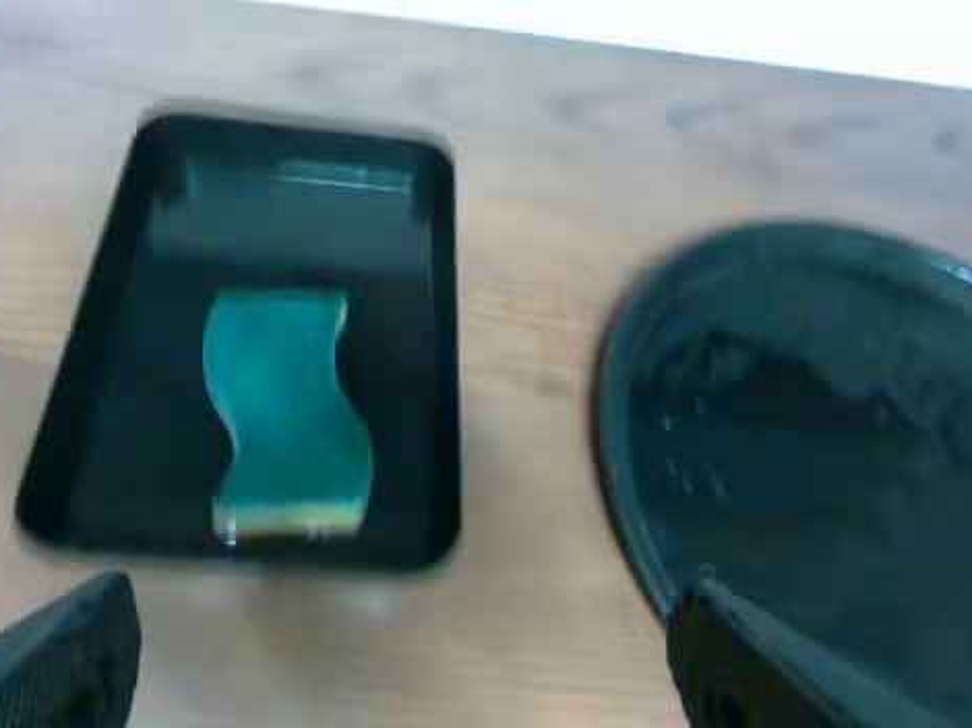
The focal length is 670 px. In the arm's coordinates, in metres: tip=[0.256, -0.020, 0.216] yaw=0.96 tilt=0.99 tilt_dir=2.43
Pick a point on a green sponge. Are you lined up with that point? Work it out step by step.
Green sponge: pixel (282, 404)
Going straight down, the gripper lands at: (325, 712)
Gap right in the picture: about -0.030 m
Gap up in the picture: about 0.130 m
Picture right, in the arm's axes = (cos(yaw), sin(yaw)) = (cos(0.96), sin(0.96)) = (0.574, 0.819)
Picture up, in the arm's axes = (-sin(yaw), cos(yaw)) = (-0.819, 0.574)
Move = gap right * picture right + gap up * picture up = -0.030 * (0.574, 0.819) + 0.130 * (-0.819, 0.574) = (-0.124, 0.050) m
Target = tip + move = (0.256, -0.020) + (-0.124, 0.050) = (0.132, 0.030) m
Length of the move = sqrt((-0.124)^2 + 0.050^2) = 0.134 m
Lined up (within 0.02 m)? 0.134 >= 0.02, so no
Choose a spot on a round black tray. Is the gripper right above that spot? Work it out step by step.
Round black tray: pixel (859, 433)
Going straight down, the gripper lands at: (325, 712)
Gap right in the picture: about 0.301 m
Gap up in the picture: about 0.149 m
Picture right, in the arm's axes = (cos(yaw), sin(yaw)) = (cos(0.96), sin(0.96)) = (0.574, 0.819)
Picture up, in the arm's axes = (-sin(yaw), cos(yaw)) = (-0.819, 0.574)
Move = gap right * picture right + gap up * picture up = 0.301 * (0.574, 0.819) + 0.149 * (-0.819, 0.574) = (0.051, 0.332) m
Target = tip + move = (0.256, -0.020) + (0.051, 0.332) = (0.307, 0.312) m
Length of the move = sqrt(0.051^2 + 0.332^2) = 0.336 m
Lined up (within 0.02 m)? 0.336 >= 0.02, so no
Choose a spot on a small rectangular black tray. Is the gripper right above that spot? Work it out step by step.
Small rectangular black tray: pixel (133, 373)
Going straight down, the gripper lands at: (325, 712)
Gap right in the picture: about -0.110 m
Gap up in the picture: about 0.155 m
Picture right, in the arm's axes = (cos(yaw), sin(yaw)) = (cos(0.96), sin(0.96)) = (0.574, 0.819)
Picture up, in the arm's axes = (-sin(yaw), cos(yaw)) = (-0.819, 0.574)
Move = gap right * picture right + gap up * picture up = -0.110 * (0.574, 0.819) + 0.155 * (-0.819, 0.574) = (-0.190, -0.001) m
Target = tip + move = (0.256, -0.020) + (-0.190, -0.001) = (0.066, -0.021) m
Length of the move = sqrt((-0.190)^2 + (-0.001)^2) = 0.190 m
Lined up (within 0.02 m)? 0.190 >= 0.02, so no
